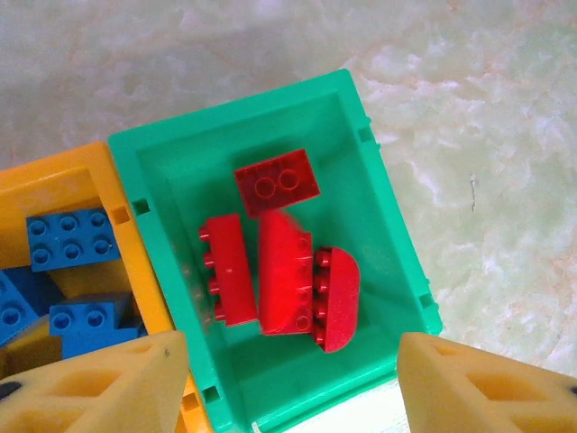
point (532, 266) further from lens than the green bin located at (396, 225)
yep

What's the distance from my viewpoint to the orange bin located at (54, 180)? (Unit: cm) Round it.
16

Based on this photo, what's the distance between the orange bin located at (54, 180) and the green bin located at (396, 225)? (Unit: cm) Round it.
16

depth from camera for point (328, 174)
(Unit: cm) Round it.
23

